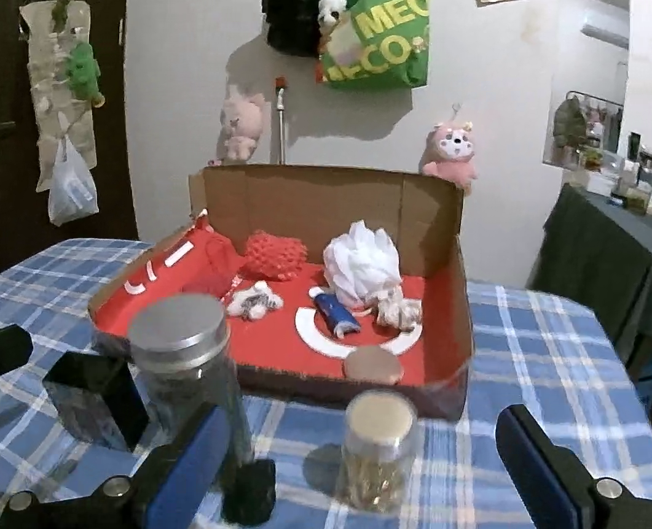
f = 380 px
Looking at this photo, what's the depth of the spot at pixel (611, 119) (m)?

Approx. 1.003 metres

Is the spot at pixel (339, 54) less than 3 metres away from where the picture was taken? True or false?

True

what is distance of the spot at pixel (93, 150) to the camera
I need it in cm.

Approx. 134.0 centimetres

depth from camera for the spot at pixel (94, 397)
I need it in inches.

Approx. 8.6 inches

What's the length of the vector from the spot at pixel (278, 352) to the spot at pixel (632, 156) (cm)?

Approx. 140.9 centimetres

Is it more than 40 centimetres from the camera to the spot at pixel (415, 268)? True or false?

True

